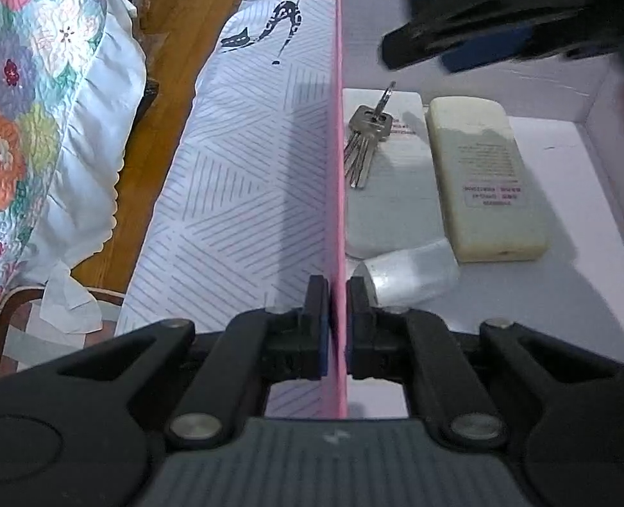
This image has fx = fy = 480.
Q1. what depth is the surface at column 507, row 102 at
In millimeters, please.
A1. ~301 mm

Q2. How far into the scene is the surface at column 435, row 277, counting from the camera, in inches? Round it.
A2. ~8 in

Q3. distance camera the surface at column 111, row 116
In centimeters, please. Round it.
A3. ~94 cm

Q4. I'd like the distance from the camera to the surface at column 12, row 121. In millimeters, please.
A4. ~687 mm

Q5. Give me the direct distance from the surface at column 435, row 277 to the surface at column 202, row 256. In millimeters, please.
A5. ~122 mm

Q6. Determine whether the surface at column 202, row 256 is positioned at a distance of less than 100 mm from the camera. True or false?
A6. False

